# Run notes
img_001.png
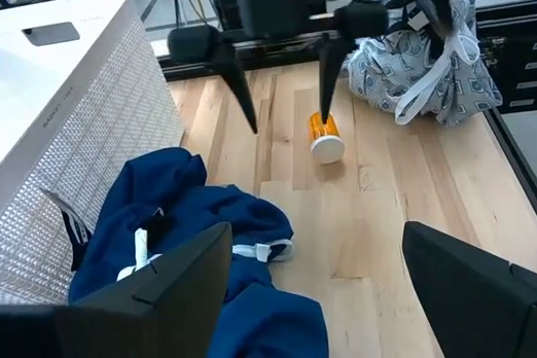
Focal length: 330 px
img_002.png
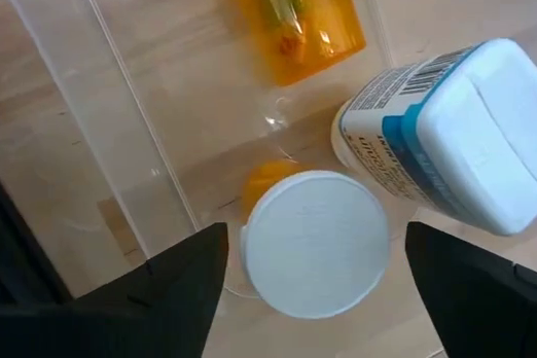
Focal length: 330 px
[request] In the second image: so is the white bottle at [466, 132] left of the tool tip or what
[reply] no
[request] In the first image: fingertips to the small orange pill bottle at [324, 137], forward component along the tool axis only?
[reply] 33.7 cm
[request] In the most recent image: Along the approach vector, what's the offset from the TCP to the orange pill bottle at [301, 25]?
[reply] 4.3 cm
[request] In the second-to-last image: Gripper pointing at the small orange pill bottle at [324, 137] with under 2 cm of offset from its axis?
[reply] no
